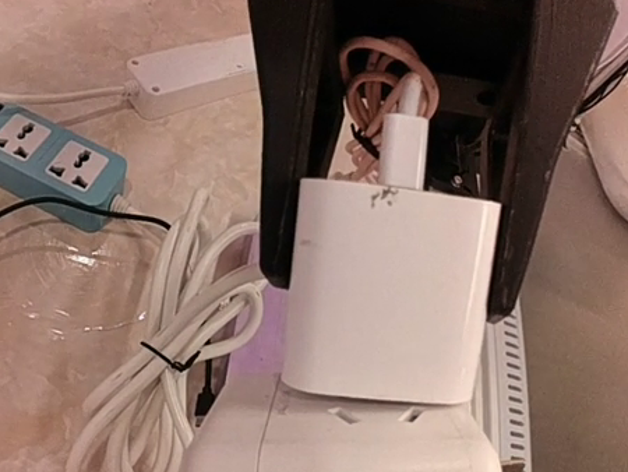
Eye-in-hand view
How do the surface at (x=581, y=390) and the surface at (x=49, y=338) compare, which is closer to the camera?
surface at (x=49, y=338)

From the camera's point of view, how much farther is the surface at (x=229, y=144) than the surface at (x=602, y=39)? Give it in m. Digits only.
0.325

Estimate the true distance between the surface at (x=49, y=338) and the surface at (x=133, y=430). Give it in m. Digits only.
0.076

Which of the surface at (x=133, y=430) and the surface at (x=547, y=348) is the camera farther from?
surface at (x=547, y=348)

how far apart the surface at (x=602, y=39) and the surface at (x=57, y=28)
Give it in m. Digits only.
0.468

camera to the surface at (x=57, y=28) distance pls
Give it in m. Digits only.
0.404

